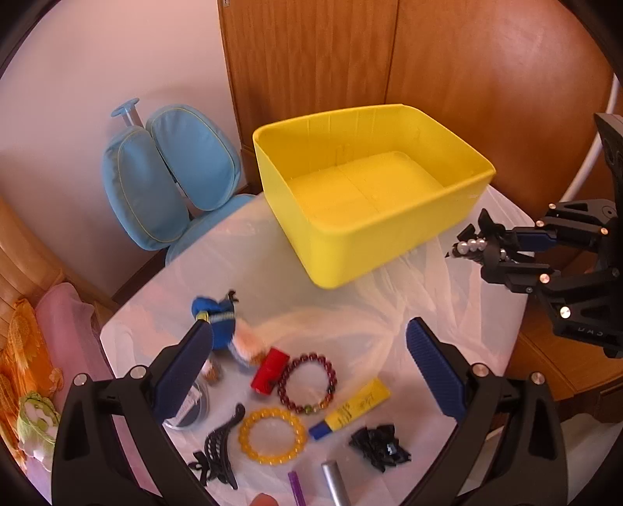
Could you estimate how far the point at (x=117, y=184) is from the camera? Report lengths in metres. 0.455
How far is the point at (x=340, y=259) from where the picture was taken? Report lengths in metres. 0.245
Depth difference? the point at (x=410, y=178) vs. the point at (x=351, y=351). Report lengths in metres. 0.163
